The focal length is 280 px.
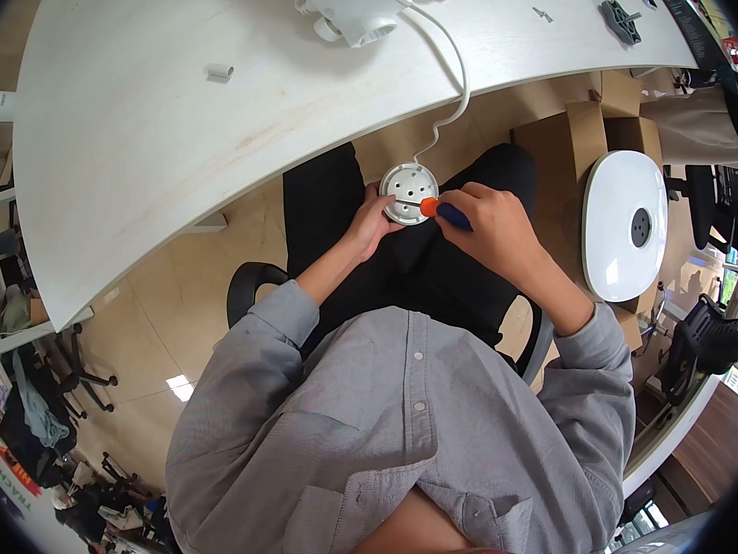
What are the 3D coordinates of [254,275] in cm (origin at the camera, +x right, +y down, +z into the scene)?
(-19.1, -0.1, 44.7)

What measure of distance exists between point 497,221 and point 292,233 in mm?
353

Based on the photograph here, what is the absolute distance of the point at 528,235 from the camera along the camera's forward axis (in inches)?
10.73

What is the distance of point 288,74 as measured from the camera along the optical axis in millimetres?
172

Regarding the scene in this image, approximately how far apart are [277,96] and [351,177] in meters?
0.326

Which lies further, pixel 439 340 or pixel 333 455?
pixel 439 340

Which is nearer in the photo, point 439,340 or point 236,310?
point 439,340

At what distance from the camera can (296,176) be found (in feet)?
1.507

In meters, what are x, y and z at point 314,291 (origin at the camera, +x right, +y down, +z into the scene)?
(-0.081, 0.022, 0.420)

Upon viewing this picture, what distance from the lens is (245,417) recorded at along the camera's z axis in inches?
9.63

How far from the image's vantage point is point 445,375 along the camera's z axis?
0.330m

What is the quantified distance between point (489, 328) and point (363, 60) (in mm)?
507

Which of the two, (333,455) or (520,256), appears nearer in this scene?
(333,455)

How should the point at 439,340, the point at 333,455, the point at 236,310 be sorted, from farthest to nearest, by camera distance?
the point at 236,310 > the point at 439,340 > the point at 333,455

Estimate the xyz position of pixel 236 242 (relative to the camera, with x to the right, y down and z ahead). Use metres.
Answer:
(-0.480, -0.118, 0.942)

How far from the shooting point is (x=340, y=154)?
0.470m

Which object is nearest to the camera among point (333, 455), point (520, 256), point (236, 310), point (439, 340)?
point (333, 455)

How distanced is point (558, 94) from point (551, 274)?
1075 millimetres

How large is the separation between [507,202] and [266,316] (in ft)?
1.117

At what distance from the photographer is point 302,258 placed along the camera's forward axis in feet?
1.660

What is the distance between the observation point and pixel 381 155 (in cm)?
87.9

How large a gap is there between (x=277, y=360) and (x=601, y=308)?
1.448ft

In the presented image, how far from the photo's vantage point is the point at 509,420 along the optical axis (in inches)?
9.47
